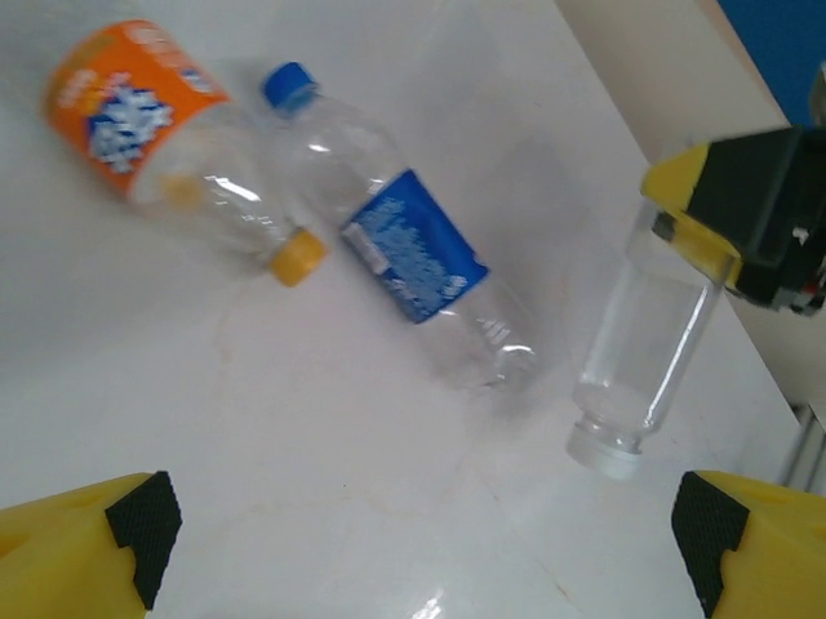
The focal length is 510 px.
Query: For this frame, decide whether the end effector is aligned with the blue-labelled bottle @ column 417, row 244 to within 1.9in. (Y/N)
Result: Y
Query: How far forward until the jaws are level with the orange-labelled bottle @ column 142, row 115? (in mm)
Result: 159
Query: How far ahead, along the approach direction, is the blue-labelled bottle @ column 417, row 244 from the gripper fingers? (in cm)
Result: 20.7
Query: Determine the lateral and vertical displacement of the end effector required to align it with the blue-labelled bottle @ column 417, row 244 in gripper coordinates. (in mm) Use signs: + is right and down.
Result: [-1, 20]
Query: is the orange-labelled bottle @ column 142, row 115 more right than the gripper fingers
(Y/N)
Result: N
